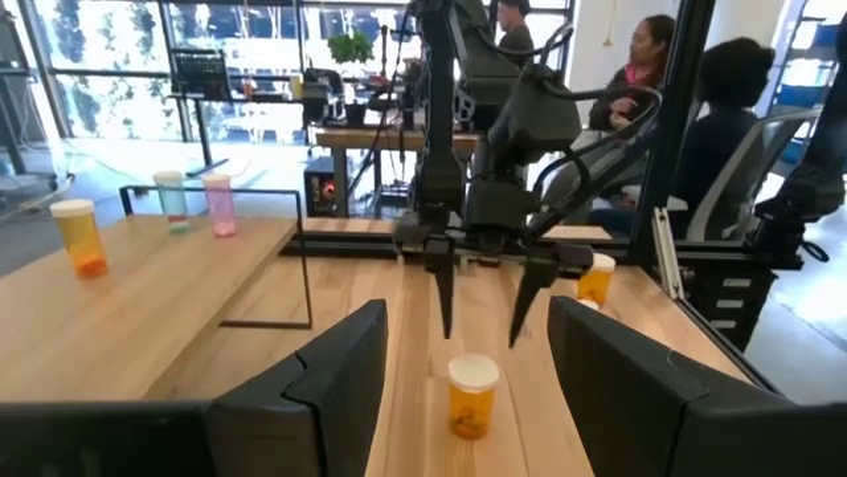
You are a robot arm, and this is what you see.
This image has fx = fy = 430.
| longest side of the bottle (cm) | 7.8 |
| the bottle physical width (cm) | 4.1 |
| measured distance the table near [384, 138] to the bottle near [471, 394] (cm) | 175.5 |
